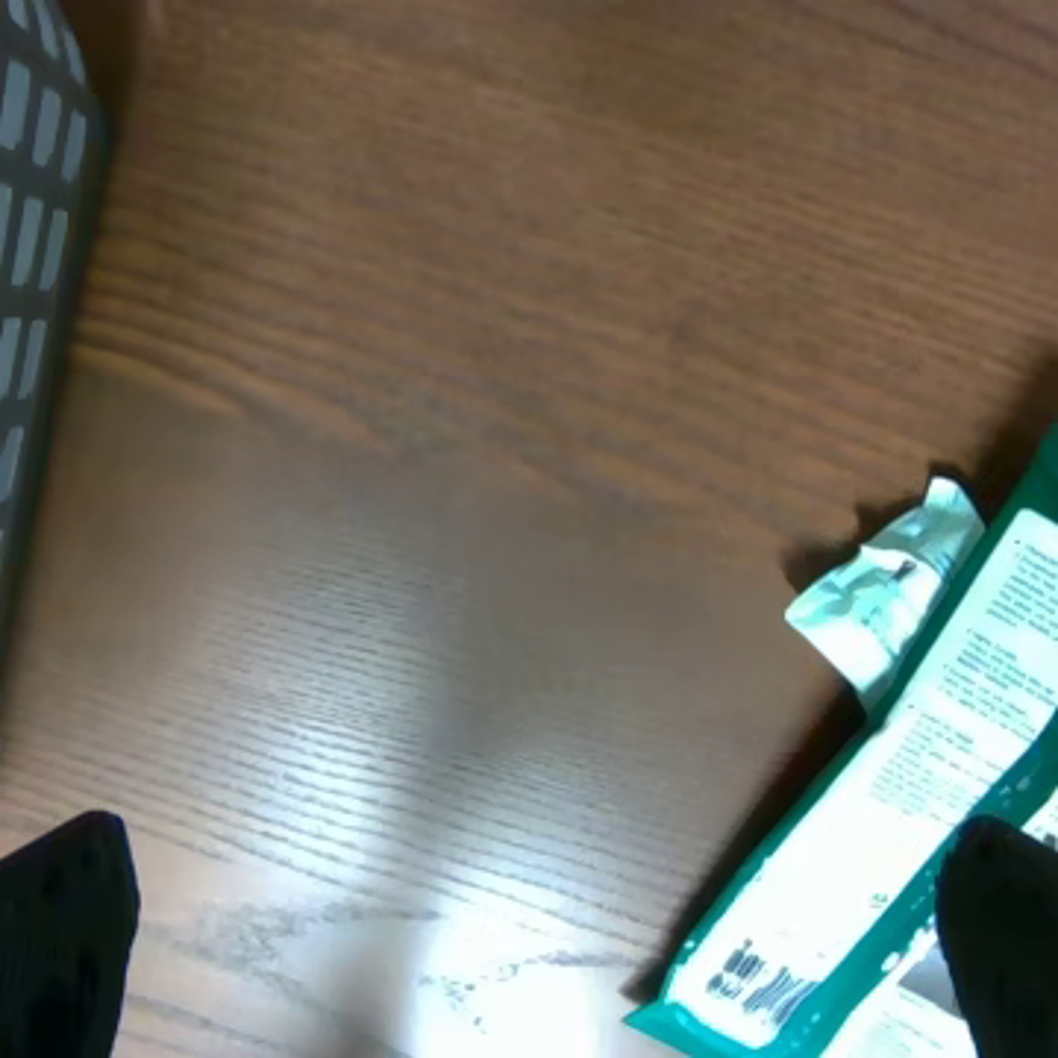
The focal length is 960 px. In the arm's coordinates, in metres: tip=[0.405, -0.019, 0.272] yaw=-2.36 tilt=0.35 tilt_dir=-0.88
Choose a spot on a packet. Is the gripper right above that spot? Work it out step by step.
Packet: pixel (859, 612)
Where the gripper would land: (497, 536)
Error right in the image ~ 0.135 m
Error up in the image ~ -0.024 m
Image right, in the arm's axes = (cos(yaw), sin(yaw)) = (cos(-2.36), sin(-2.36)) = (-0.710, -0.704)
Image up, in the arm's axes = (-sin(yaw), cos(yaw)) = (0.704, -0.710)
Move = error right * image right + error up * image up = 0.135 * (-0.710, -0.704) + (-0.024) * (0.704, -0.710) = (-0.113, -0.078) m
Goal = tip + move = (0.405, -0.019) + (-0.113, -0.078) = (0.292, -0.097) m
Distance to move = sqrt((-0.113)**2 + (-0.078)**2) = 0.137 m
Lined up (within 0.02 m)? 0.137 >= 0.02, so no
